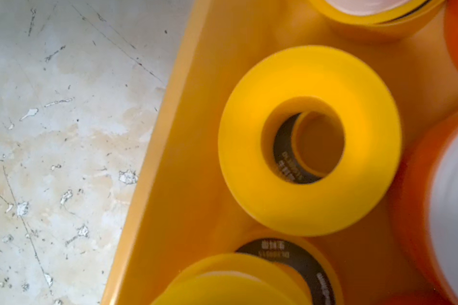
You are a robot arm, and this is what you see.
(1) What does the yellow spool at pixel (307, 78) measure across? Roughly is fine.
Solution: 55 millimeters
